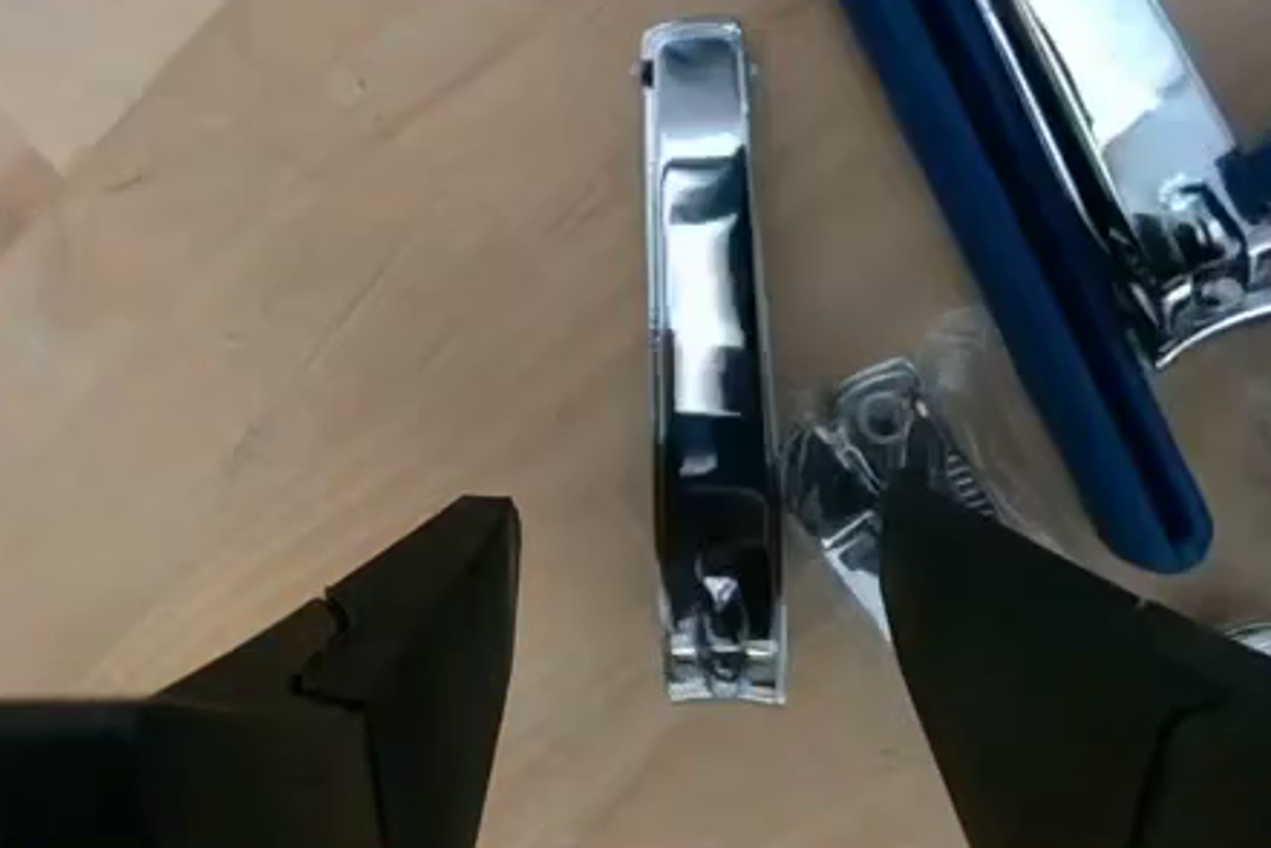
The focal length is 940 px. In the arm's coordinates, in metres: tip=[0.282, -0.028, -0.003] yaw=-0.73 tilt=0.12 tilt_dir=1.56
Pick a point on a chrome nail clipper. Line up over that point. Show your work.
Chrome nail clipper: at (707, 341)
Where the gripper would land: (696, 512)
Offset right in the image ≈ 0.000 m
Offset up in the image ≈ 0.021 m
Image right, in the arm's axes = (cos(yaw), sin(yaw)) = (cos(-0.73), sin(-0.73)) = (0.745, -0.667)
Image up, in the arm's axes = (-sin(yaw), cos(yaw)) = (0.667, 0.745)
Move = offset right * image right + offset up * image up = 0.000 * (0.745, -0.667) + 0.021 * (0.667, 0.745) = (0.014, 0.016) m
New position = tip + move = (0.282, -0.028) + (0.014, 0.016) = (0.296, -0.012) m
Distance to move = sqrt(0.014^2 + 0.016^2) = 0.021 m
Lined up already (within 0.02 m)? 0.021 >= 0.02, so no
